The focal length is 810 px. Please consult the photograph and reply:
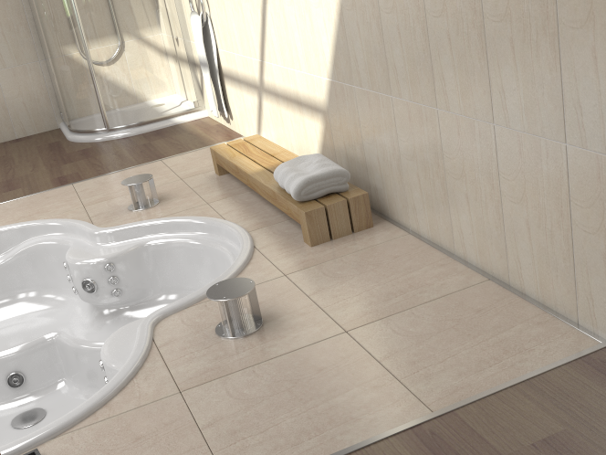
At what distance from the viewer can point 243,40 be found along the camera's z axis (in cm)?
419

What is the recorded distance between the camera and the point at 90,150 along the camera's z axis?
5.09 metres

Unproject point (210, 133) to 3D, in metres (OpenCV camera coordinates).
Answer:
(-0.57, -0.57, 4.93)

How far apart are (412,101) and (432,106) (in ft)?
0.41

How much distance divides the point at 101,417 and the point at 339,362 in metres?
0.64

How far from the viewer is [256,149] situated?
12.7 feet

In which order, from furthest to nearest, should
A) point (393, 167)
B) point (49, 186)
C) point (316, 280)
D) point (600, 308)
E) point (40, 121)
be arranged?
point (40, 121), point (49, 186), point (393, 167), point (316, 280), point (600, 308)

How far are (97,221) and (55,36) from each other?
198 centimetres

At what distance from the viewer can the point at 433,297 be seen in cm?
244

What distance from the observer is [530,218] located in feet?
7.25

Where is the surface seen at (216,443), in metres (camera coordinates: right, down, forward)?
(-0.21, 0.52, 1.95)

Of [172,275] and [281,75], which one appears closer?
[172,275]

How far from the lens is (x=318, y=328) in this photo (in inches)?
94.0

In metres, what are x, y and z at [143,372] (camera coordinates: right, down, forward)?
(-0.46, 0.41, 2.33)

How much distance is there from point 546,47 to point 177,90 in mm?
3702

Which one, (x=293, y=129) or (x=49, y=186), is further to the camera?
(x=49, y=186)

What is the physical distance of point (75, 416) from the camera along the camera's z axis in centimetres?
214

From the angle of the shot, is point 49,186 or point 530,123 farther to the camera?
point 49,186

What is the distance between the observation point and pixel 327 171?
3.01 m

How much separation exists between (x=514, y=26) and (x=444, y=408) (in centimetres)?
96

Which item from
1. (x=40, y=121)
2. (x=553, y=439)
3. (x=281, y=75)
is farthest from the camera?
(x=40, y=121)

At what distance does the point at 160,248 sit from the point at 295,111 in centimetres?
89

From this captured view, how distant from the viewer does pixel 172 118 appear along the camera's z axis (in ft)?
17.6
